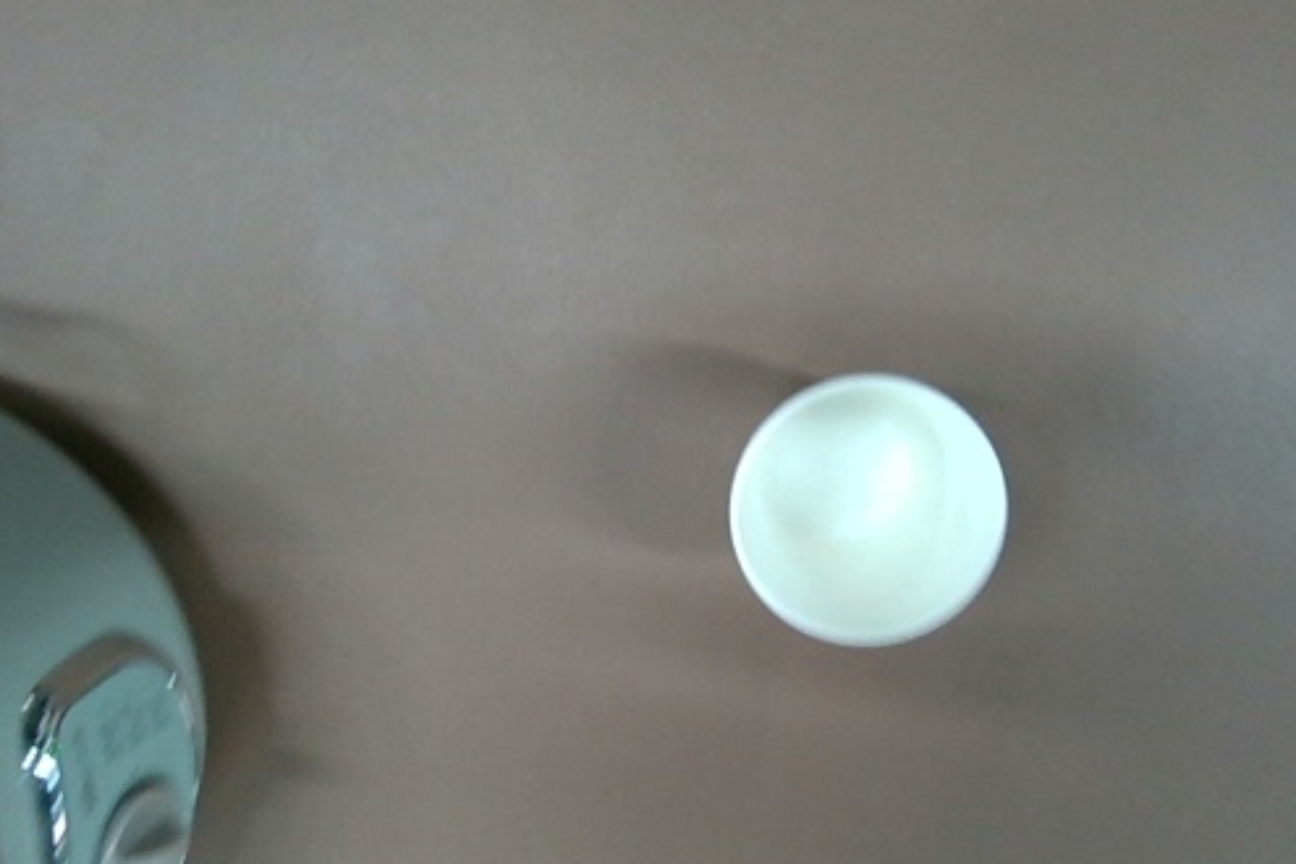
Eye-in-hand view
<question>Hey, how wide's the white cup? [mm] Leave out the unit.</question>
<answer>77</answer>
<question>What's the depth of the white cup in this frame? [mm] Leave out the unit.</question>
<answer>303</answer>
